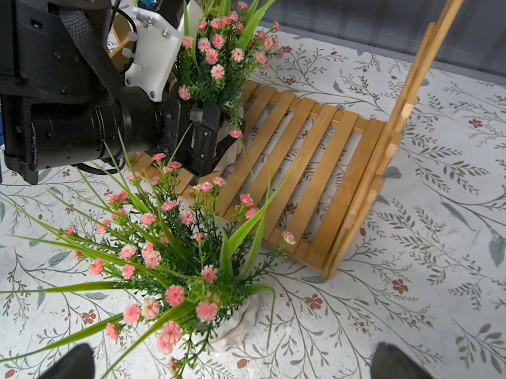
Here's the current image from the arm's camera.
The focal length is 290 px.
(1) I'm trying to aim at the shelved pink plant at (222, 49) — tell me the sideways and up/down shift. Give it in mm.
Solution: Left 20 mm, then up 86 mm.
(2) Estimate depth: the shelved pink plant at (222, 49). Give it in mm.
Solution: 271 mm.
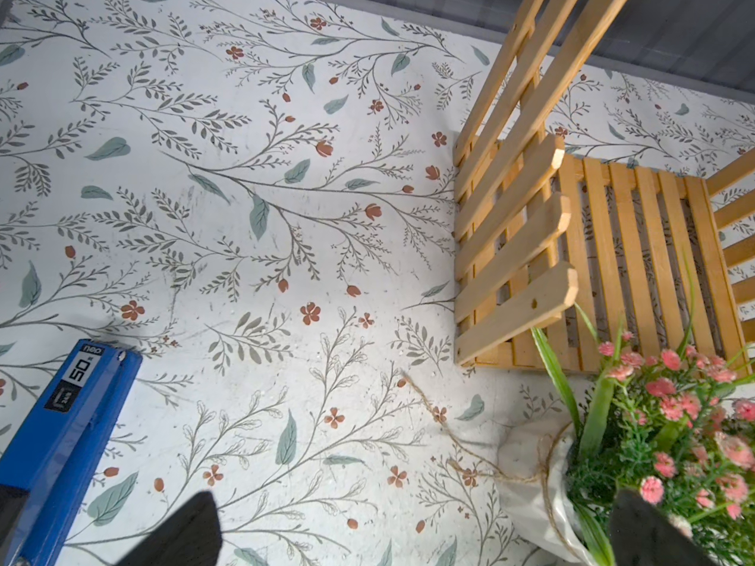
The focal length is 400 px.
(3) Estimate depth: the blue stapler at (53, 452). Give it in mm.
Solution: 225 mm.
